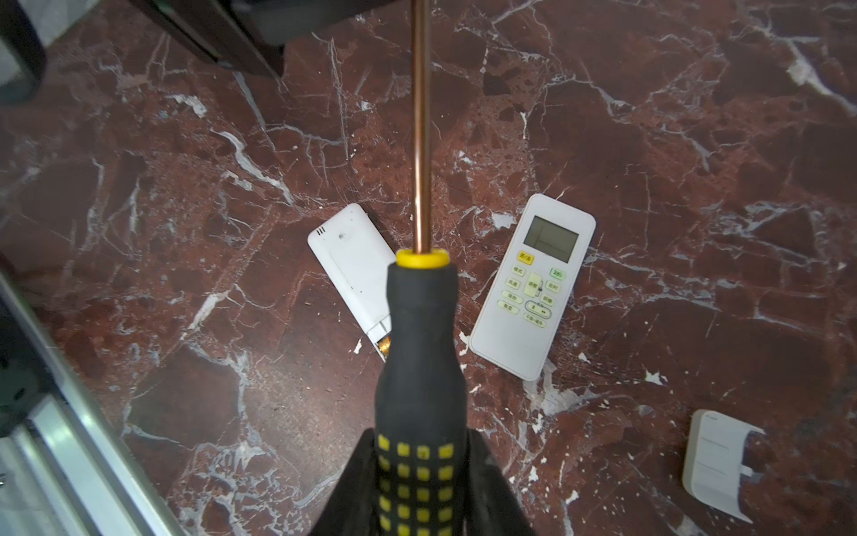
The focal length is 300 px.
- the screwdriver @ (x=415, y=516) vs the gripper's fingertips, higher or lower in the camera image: lower
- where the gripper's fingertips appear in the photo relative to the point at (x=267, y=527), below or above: above
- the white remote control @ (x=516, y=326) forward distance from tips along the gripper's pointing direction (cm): 11.9
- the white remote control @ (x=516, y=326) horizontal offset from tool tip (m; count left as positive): -0.075
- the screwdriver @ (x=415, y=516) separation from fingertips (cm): 2.2
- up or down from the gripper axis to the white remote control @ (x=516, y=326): down
